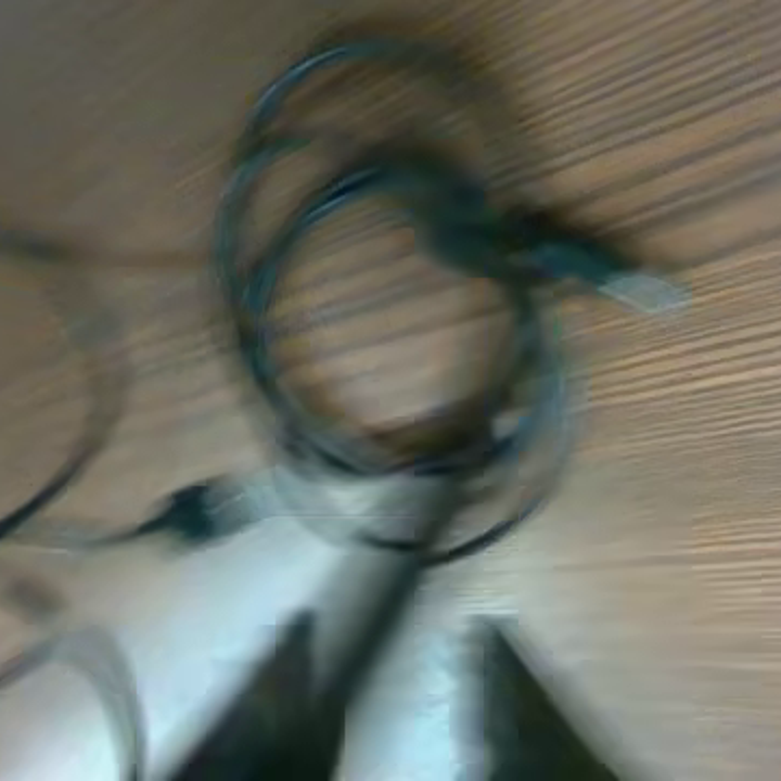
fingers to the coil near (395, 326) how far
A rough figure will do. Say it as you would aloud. eleven centimetres
